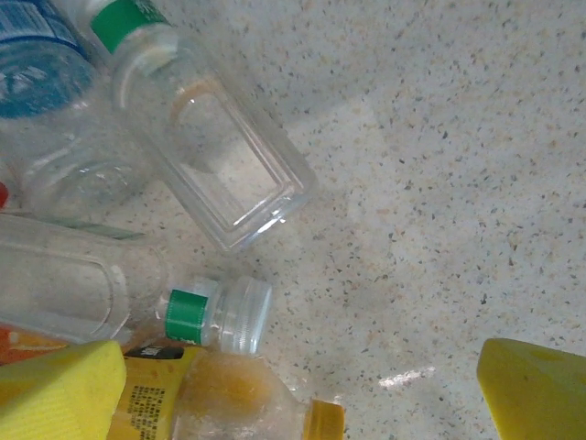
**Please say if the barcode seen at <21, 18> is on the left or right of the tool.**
Left

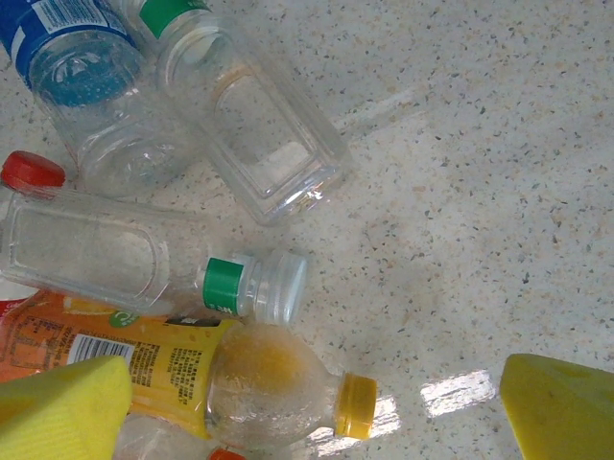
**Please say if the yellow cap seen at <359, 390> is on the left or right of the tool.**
Right

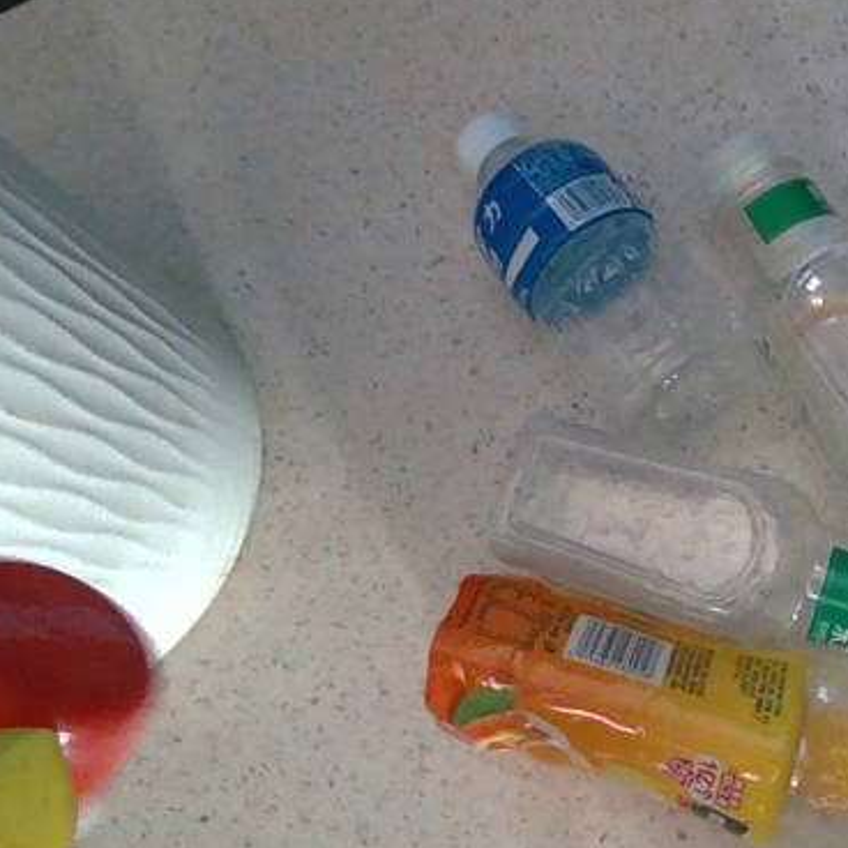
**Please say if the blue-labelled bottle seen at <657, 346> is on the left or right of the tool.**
Right

